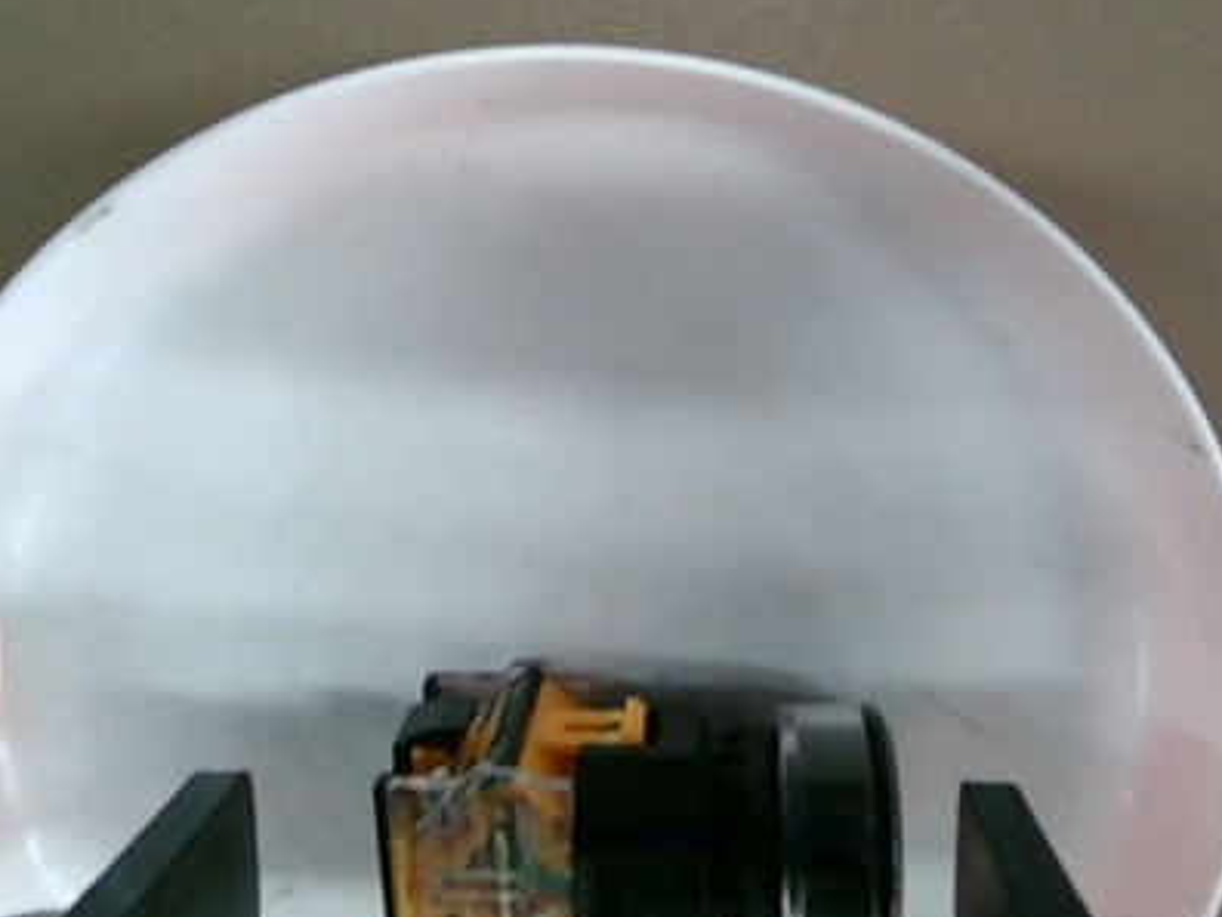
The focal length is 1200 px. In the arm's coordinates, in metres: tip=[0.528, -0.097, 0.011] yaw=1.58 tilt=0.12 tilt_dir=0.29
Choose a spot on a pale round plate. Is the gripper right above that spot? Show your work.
Pale round plate: pixel (473, 356)
Going straight down, the gripper lands at: (616, 810)
Offset right in the picture ≈ -0.018 m
Offset up in the picture ≈ 0.061 m
Picture right, in the arm's axes = (cos(yaw), sin(yaw)) = (cos(1.58), sin(1.58)) = (-0.009, 1.000)
Picture up, in the arm's axes = (-sin(yaw), cos(yaw)) = (-1.000, -0.009)
Move = offset right × picture right + offset up × picture up = -0.018 × (-0.009, 1.000) + 0.061 × (-1.000, -0.009) = (-0.061, -0.019) m
Goal = tip + move = (0.528, -0.097) + (-0.061, -0.019) = (0.467, -0.116) m
Distance to move = √((-0.061)² + (-0.019)²) = 0.064 m
Lined up (within 0.02 m)? 0.064 ≥ 0.02, so no
